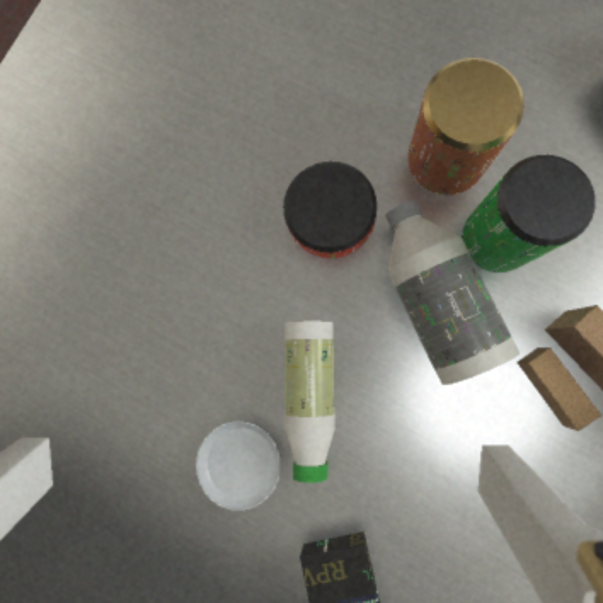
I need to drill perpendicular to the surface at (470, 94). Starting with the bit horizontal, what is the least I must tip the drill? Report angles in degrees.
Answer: About 90 degrees.
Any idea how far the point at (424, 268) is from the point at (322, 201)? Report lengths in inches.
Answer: About 4.4 inches.
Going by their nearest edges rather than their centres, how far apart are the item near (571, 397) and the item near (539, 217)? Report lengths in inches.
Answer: About 2.9 inches.
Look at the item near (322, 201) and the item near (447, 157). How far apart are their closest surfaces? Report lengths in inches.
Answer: About 1.7 inches.
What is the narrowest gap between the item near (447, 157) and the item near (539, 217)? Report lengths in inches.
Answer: About 0.8 inches.
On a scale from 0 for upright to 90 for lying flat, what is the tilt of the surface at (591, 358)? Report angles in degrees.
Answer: About 1 degree.
